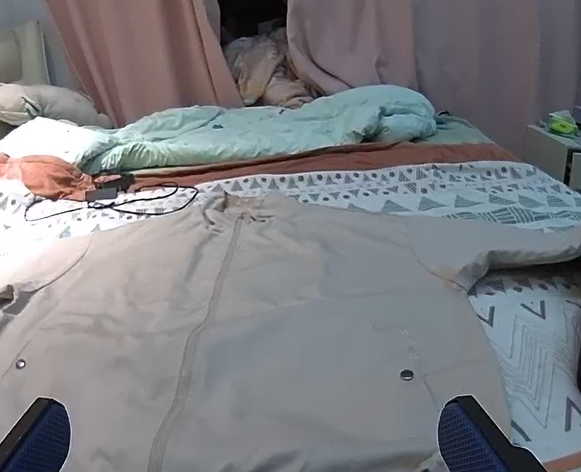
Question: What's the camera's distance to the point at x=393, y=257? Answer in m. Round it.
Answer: The depth is 0.70 m.

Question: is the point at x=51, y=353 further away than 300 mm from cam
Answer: Yep

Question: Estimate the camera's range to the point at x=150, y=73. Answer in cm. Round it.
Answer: About 175 cm from the camera.

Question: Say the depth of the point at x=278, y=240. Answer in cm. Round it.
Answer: About 78 cm from the camera.

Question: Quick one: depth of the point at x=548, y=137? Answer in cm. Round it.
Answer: It's about 157 cm away.

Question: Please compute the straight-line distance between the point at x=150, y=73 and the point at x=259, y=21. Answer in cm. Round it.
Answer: About 64 cm apart.

